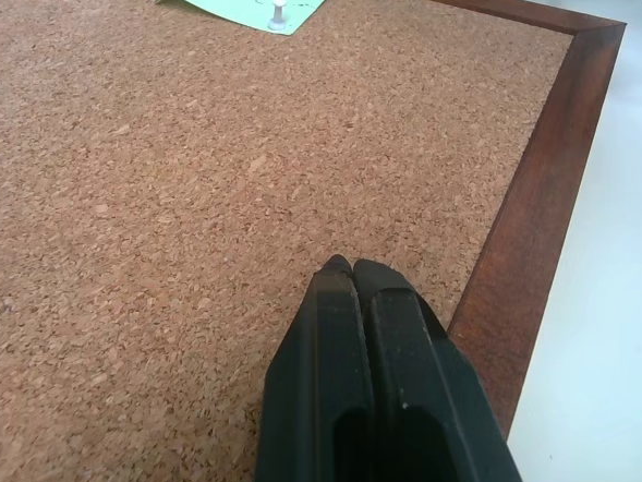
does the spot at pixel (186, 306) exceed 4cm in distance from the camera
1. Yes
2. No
1. Yes
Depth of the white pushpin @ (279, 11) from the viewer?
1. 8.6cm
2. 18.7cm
2. 18.7cm
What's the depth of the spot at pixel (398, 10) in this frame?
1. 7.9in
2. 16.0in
1. 7.9in
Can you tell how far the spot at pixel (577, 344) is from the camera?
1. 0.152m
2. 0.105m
2. 0.105m
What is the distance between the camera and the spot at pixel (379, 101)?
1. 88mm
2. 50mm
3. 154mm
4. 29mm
3. 154mm
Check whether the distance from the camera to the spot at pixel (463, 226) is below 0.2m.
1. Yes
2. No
1. Yes
